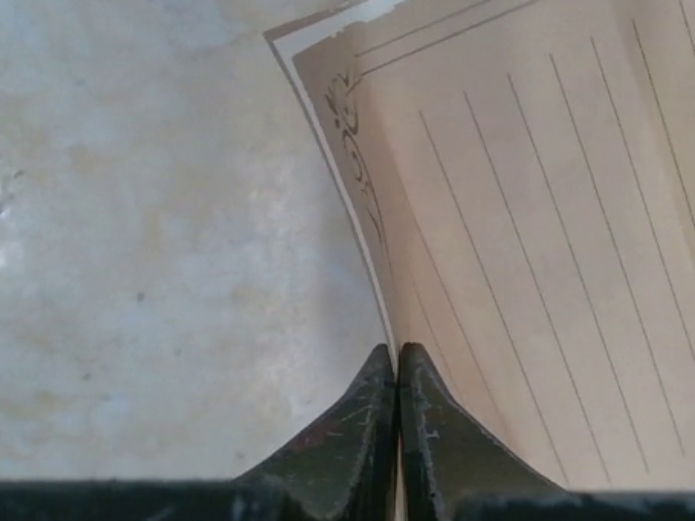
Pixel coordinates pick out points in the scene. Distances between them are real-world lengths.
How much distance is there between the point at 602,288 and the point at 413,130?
6.9 cm

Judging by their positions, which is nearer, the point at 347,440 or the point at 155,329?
the point at 347,440

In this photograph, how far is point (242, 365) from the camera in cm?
19.0

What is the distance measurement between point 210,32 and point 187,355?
3.39 inches

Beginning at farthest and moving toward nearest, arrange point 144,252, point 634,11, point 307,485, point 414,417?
point 144,252 > point 634,11 > point 414,417 > point 307,485

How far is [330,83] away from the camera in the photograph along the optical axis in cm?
17.0

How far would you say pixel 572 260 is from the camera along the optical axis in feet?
0.587

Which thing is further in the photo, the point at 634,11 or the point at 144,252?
the point at 144,252

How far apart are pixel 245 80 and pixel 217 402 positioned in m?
0.090

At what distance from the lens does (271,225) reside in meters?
0.179

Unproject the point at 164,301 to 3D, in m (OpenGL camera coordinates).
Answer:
(-0.049, -0.011, -0.186)

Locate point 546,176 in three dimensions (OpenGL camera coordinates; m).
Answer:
(0.054, 0.023, -0.173)

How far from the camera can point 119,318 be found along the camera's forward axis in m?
0.187

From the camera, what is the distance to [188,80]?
17.1 centimetres

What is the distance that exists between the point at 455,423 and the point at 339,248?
0.091 meters

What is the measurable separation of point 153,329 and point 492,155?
0.341ft

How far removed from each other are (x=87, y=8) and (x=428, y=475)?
0.145 meters

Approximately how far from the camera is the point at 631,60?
164 mm

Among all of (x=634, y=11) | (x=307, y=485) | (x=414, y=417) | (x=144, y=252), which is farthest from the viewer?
(x=144, y=252)

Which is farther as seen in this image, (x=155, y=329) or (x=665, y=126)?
(x=155, y=329)

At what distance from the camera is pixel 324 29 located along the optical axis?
167 millimetres

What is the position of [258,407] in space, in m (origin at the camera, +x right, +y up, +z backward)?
(-0.025, -0.042, -0.193)

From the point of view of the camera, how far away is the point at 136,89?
172mm
